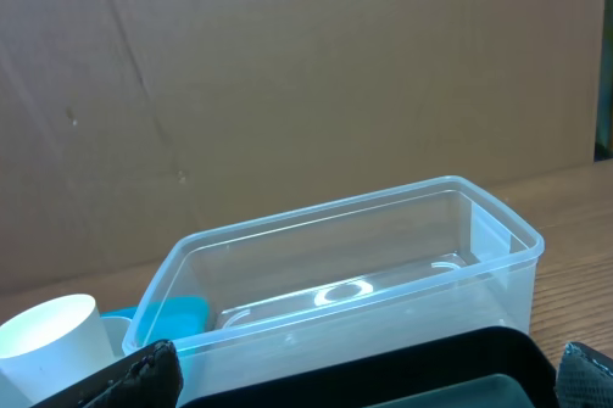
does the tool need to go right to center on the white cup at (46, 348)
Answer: No.
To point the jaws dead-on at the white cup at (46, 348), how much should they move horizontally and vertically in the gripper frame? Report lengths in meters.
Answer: 0.239 m to the left, then 0.139 m down.
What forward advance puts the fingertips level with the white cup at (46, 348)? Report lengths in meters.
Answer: 0.151 m.
